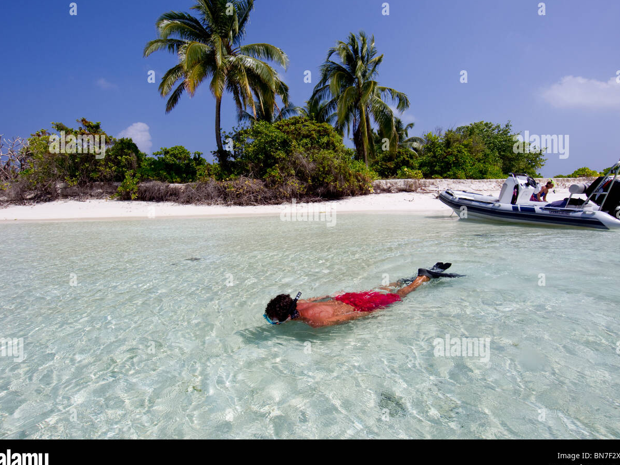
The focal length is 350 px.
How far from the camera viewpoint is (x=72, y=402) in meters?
2.25

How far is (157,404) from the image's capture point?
7.26 ft

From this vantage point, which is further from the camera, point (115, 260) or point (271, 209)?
point (271, 209)

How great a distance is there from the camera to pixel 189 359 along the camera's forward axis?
110 inches

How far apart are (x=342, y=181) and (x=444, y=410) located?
1625 cm

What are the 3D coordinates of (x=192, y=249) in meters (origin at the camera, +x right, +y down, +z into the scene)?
(-2.56, 0.38, 7.52)

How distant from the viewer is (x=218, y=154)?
749 inches

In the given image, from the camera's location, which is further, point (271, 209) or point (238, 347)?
point (271, 209)

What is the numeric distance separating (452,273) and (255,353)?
10.4ft

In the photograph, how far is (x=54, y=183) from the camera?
1798cm

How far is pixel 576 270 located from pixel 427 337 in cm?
362

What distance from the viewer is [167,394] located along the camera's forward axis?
2321 millimetres

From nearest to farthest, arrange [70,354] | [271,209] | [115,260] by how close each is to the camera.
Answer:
1. [70,354]
2. [115,260]
3. [271,209]

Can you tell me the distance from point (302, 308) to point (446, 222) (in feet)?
30.9

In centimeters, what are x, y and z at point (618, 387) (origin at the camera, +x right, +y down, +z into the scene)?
(201, 101, 225)

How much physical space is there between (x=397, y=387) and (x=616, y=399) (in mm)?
1312

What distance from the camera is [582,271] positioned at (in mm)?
5092

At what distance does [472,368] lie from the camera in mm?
2532

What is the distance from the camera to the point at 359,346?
2.94 m

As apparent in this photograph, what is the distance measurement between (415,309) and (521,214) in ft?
28.0

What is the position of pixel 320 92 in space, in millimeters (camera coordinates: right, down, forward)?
(676, -9072, 22578)
